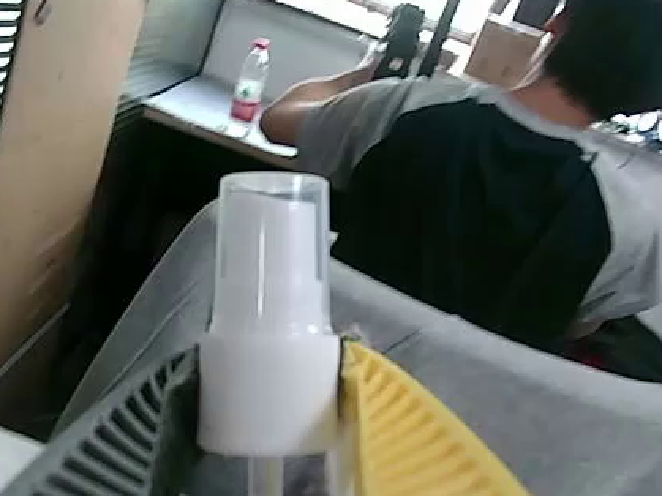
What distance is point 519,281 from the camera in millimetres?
884

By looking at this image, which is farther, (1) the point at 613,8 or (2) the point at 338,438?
(1) the point at 613,8

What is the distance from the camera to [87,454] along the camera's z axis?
93mm

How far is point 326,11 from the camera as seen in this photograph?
2306mm

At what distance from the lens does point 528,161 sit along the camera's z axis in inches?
35.02

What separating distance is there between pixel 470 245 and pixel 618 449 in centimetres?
36.2

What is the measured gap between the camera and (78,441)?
0.306 feet

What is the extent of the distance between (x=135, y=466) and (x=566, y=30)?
3.048 feet

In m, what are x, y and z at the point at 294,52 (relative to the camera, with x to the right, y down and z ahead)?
(-0.121, -0.653, 2.349)

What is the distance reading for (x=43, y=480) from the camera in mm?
86

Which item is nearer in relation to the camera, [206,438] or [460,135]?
[206,438]

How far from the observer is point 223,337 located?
116mm

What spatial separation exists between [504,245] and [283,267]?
31.32 inches

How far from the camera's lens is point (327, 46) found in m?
2.330

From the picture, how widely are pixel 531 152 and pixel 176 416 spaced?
842mm

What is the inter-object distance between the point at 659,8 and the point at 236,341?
2.930ft

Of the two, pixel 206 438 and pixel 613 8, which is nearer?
pixel 206 438

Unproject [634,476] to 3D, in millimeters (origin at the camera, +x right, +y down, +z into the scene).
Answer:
(227, 171, 561)

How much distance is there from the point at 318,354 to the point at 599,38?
2.865ft

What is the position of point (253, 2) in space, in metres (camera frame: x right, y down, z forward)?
(-0.257, -0.818, 2.324)

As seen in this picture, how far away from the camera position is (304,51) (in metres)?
2.342
